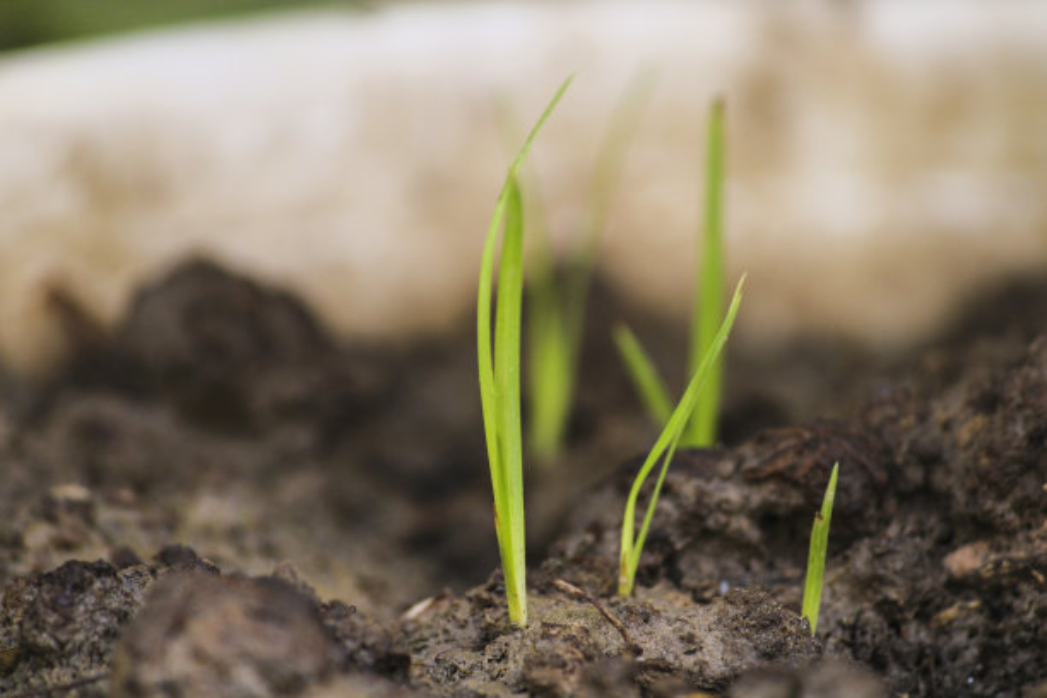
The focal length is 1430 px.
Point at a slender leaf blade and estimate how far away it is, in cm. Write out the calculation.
Pixel: (709, 288)
Opposite edges: (702, 445), (719, 100)
Apparent span = sqrt((719 - 702)^2 + (445 - 100)^2) = 345 px
Physical span: about 4.2 cm
Distance = focal length * physical span / apparent span = 1430 * 4.2 / 345 = 17.4 cm
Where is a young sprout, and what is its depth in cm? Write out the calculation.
Pixel: (507, 370)
Opposite edges: (512, 616), (568, 77)
Apparent span = sqrt((568 - 512)^2 + (616 - 77)^2) = 542 px
Physical span: about 5.3 cm
Distance = focal length * physical span / apparent span = 1430 * 5.3 / 542 = 14.0 cm
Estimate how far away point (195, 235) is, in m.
0.224
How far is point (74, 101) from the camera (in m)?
0.219
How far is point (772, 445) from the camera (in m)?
0.154
